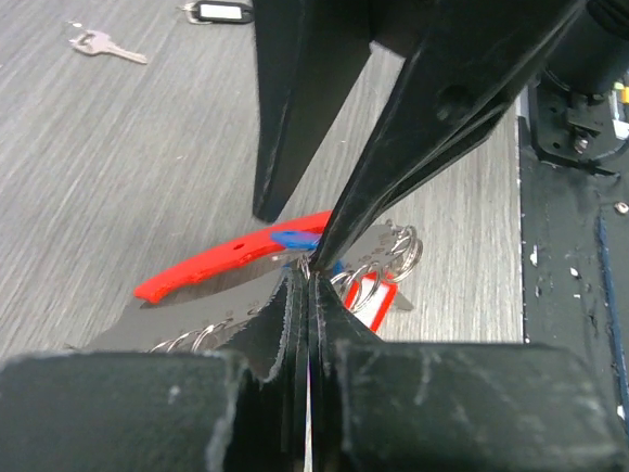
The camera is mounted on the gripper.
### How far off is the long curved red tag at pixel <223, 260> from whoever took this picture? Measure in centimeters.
The camera is 21.8 centimeters from the long curved red tag at pixel <223, 260>.

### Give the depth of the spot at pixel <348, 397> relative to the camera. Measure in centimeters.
It's roughly 3.4 centimeters from the lens.

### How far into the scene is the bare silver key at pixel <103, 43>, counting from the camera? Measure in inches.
The bare silver key at pixel <103, 43> sits about 11.9 inches away.

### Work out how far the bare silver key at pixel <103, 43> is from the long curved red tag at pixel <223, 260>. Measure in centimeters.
Just about 20.2 centimeters.

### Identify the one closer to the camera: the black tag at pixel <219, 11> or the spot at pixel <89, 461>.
The spot at pixel <89, 461>.

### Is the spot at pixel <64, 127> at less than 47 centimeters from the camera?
yep

